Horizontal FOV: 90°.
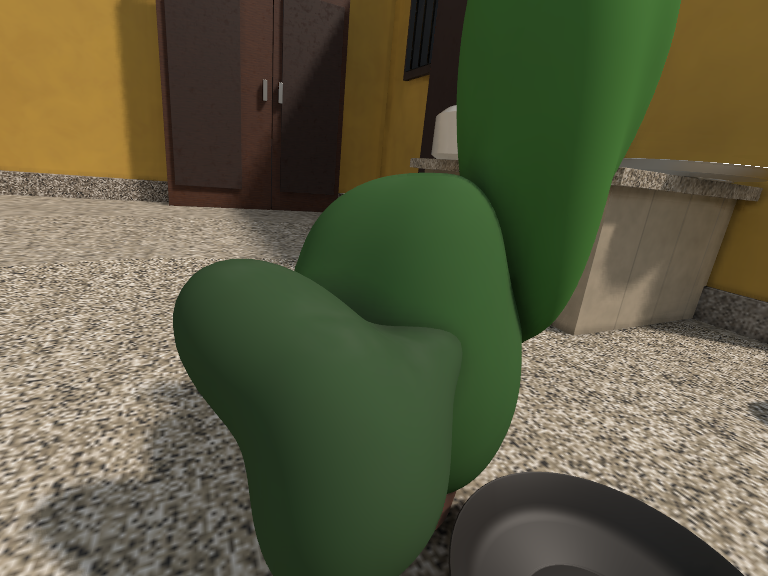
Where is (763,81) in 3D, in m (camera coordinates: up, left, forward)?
(0.945, -1.737, 1.765)

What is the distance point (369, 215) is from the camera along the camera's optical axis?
1.705ft

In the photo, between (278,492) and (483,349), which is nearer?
(278,492)

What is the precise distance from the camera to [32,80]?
3.566 meters

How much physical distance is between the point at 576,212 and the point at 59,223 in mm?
3387

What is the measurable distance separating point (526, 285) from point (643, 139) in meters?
2.245

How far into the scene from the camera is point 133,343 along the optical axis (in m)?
1.204

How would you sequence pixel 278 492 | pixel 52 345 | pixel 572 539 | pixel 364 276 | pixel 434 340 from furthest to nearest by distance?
pixel 52 345
pixel 572 539
pixel 364 276
pixel 434 340
pixel 278 492

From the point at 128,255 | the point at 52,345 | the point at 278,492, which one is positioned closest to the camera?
the point at 278,492

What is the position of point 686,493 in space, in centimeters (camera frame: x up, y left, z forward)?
(-43.9, -64.6, 82.4)

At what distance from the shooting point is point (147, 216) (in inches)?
130.88

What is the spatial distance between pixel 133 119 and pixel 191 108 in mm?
679

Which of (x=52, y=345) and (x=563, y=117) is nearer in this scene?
(x=563, y=117)

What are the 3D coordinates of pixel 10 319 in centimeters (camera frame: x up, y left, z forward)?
(-10.4, 123.6, 127.6)

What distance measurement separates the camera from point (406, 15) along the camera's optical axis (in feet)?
14.818

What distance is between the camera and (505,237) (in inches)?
22.91

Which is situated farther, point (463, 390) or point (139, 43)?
point (139, 43)

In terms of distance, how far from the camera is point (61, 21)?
11.581ft

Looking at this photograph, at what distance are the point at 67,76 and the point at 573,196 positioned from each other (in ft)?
16.080

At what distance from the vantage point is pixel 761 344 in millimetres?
1761

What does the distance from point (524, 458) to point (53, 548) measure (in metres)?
0.872

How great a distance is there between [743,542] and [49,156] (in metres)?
5.300

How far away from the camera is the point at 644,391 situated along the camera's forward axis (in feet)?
4.043
